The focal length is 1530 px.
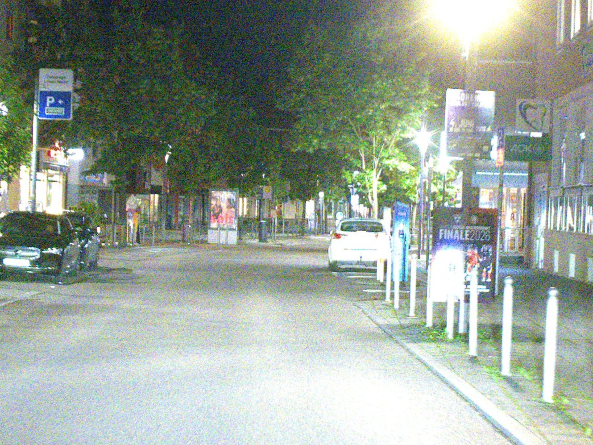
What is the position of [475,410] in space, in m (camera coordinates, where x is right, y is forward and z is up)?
(1.44, 12.26, -1.49)

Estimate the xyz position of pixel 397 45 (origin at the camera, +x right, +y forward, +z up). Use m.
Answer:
(3.80, 57.71, 6.62)

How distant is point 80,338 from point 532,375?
19.4 ft

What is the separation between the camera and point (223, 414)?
37.7 ft

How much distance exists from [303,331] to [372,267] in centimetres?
2070

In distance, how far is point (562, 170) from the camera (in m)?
42.0

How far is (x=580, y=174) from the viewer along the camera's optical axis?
3833 centimetres

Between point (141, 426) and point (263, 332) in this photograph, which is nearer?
point (141, 426)

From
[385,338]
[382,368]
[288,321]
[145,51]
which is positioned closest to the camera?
[382,368]

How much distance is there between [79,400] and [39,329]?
721 cm

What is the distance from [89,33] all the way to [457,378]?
45807 millimetres

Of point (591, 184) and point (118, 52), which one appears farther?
point (118, 52)

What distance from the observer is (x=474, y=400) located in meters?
12.7

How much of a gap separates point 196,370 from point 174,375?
53 cm

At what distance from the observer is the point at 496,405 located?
40.3 ft

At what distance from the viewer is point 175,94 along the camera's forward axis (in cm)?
5857

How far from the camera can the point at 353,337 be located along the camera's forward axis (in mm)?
19579

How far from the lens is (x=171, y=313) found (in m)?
22.9

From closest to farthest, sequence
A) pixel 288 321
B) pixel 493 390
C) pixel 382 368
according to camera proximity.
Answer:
pixel 493 390 < pixel 382 368 < pixel 288 321

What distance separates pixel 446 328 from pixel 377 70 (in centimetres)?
4020

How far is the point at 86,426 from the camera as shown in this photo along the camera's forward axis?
1063 centimetres

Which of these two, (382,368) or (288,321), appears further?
(288,321)

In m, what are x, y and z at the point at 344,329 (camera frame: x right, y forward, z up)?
(0.65, 20.91, -1.45)
